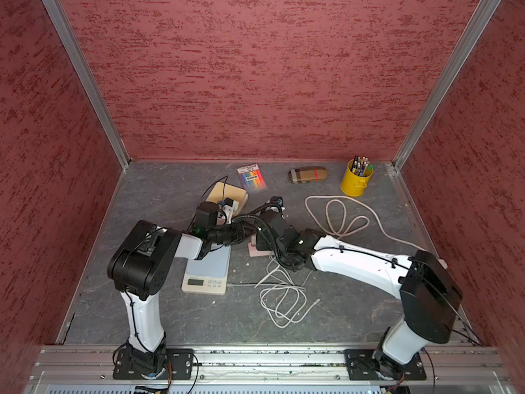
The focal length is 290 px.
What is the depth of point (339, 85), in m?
0.985
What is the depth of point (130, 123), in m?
1.118
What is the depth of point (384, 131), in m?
1.142
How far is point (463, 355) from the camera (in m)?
0.792
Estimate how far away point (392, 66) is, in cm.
93.6
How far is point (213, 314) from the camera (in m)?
0.838
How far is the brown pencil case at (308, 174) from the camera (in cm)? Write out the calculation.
Real size ≈ 17.2 cm
Edges: (287, 174), (328, 174)
Apparent size = 328 - 287 = 41 px
Depth = focal length · real size / apparent size = 290 · 17.2 / 41 = 121.7 cm
